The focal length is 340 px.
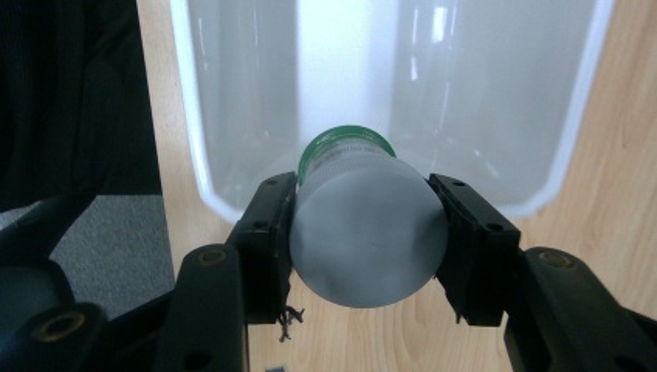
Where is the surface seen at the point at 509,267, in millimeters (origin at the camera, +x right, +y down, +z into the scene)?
(40, 18, 74)

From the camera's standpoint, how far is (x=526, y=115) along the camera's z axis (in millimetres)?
288

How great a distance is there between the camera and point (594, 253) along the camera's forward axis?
345 mm

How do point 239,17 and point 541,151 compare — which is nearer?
point 239,17

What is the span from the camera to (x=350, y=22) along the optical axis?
0.826 feet

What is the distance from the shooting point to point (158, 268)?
41.83 inches

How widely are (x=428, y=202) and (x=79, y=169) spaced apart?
0.34 meters

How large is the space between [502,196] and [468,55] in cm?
13.4

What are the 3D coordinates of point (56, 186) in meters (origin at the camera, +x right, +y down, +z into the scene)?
(-0.255, 0.001, 0.314)

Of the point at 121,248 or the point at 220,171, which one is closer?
the point at 220,171

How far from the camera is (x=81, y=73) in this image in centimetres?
28.0

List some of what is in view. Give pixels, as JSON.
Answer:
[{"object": "green cap", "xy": [350, 132]}]

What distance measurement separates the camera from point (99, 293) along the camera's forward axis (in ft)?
3.56

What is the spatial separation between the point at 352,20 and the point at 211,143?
146 millimetres

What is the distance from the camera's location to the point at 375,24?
25.3 cm

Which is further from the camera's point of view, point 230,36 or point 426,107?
point 426,107

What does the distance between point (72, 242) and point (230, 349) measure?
1241 millimetres

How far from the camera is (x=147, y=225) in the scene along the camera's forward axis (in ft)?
3.31
